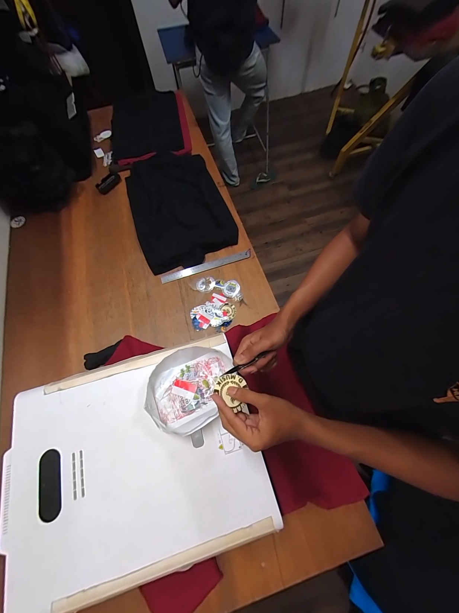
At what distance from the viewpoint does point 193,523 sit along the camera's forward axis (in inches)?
17.68

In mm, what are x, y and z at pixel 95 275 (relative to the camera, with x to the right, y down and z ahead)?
(-479, -111, 842)

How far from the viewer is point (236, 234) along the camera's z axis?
917 millimetres

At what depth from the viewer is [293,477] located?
555 millimetres

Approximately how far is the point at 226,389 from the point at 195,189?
2.906 feet

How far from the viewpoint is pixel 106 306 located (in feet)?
2.658

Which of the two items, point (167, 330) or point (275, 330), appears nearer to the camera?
point (275, 330)

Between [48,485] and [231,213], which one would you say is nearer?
[48,485]

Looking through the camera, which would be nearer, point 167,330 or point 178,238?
point 167,330

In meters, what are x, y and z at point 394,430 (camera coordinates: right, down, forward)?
(0.256, 0.192, 0.368)

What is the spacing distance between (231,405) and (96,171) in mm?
1168

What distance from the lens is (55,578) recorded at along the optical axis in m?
0.419

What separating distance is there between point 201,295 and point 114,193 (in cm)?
61.8

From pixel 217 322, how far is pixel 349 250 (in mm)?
442

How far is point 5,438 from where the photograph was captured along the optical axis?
67.8 cm

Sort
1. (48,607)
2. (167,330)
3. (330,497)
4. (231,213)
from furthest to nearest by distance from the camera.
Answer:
(231,213)
(167,330)
(330,497)
(48,607)

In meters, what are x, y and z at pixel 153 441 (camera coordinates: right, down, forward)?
(-0.161, 0.285, 0.502)

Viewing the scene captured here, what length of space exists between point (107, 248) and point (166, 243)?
225 millimetres

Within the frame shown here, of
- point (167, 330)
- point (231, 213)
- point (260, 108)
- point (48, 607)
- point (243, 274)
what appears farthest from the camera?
point (260, 108)

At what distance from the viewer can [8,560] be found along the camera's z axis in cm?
43.2

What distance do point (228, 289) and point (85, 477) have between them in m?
0.598

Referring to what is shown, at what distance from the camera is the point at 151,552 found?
43.1cm

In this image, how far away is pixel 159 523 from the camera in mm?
450
